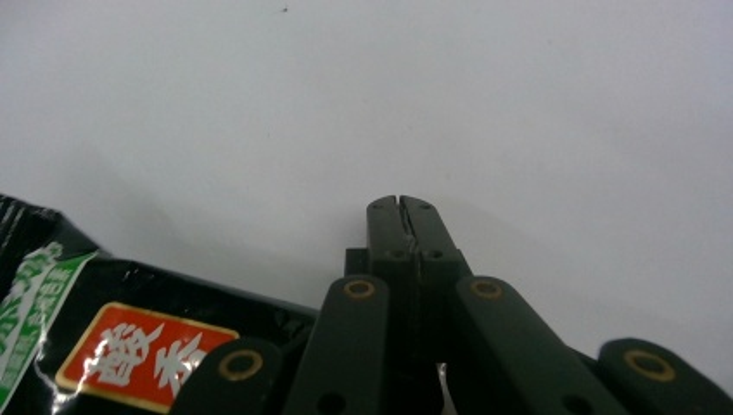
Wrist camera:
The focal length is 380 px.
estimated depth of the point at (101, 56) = 14.1 cm.
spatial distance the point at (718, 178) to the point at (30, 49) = 25.7 cm.
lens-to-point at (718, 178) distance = 13.2 cm.
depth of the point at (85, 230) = 12.2 cm.
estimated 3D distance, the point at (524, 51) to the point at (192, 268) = 14.5 cm.
